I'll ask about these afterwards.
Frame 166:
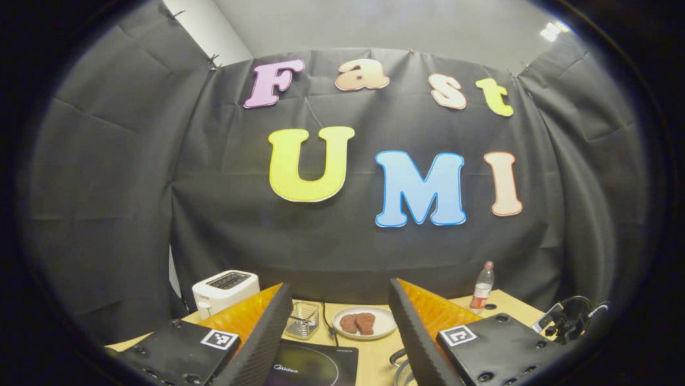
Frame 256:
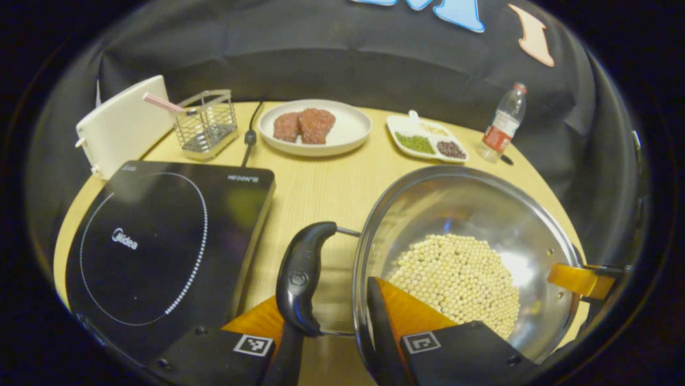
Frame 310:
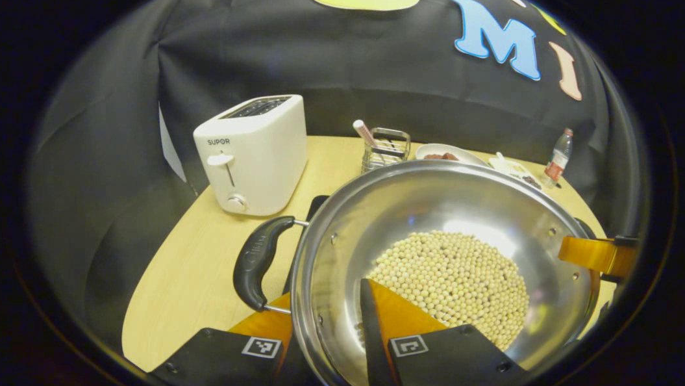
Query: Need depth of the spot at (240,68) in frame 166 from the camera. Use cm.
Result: around 95 centimeters
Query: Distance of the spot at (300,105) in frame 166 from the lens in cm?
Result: around 85 centimeters
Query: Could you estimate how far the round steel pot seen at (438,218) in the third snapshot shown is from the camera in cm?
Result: around 21 centimeters
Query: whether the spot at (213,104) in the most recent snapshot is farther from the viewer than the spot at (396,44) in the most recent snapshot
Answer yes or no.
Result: yes
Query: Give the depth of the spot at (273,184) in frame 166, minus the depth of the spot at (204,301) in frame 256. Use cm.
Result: 69 centimeters
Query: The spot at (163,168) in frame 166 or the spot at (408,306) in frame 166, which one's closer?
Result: the spot at (408,306) in frame 166
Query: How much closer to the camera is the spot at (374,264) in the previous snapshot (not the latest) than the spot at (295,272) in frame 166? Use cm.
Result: 56 centimeters
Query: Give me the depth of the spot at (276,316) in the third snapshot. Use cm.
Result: around 9 centimeters
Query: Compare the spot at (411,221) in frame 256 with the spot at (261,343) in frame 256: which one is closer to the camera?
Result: the spot at (261,343) in frame 256
